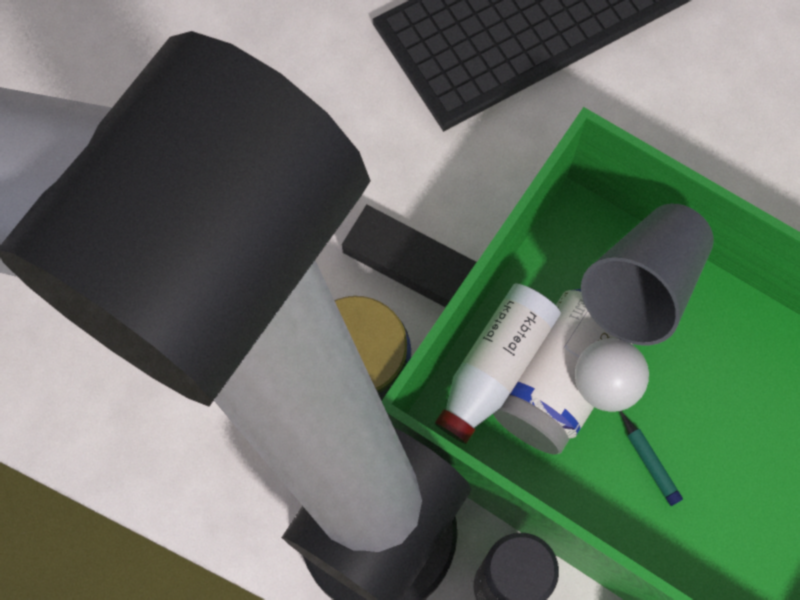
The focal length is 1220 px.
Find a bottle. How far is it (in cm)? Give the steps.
Location: (497, 360)
Endpoints: (449, 434), (539, 294)
Size in pixels = sqrt((539 - 449)**2 + (434 - 294)**2) = 166 px
Physical size ~ 13.1 cm
Depth = focal length * physical size / size in pixels = 1220 * 13.1 / 166 = 96.3 cm
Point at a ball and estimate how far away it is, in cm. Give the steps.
Location: (611, 374)
Endpoints: (585, 349), (637, 400)
Size in pixels = sqrt((637 - 585)**2 + (400 - 349)**2) = 73 px
Physical size ~ 5.5 cm
Depth = focal length * physical size / size in pixels = 1220 * 5.5 / 73 = 91.9 cm
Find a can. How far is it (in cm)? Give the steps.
Location: (517, 570)
Endpoints: (479, 566), (558, 566)
Size in pixels = 558 - 479 = 79 px
Physical size ~ 5.6 cm
Depth = focal length * physical size / size in pixels = 1220 * 5.6 / 79 = 86.5 cm
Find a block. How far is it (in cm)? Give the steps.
Location: (407, 256)
Endpoints: (394, 280), (420, 232)
Size in pixels = sqrt((420 - 394)**2 + (280 - 232)**2) = 55 px
Physical size ~ 4.8 cm
Depth = focal length * physical size / size in pixels = 1220 * 4.8 / 55 = 106.5 cm
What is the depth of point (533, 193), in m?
0.964
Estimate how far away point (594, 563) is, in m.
0.926
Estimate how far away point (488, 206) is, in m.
1.090
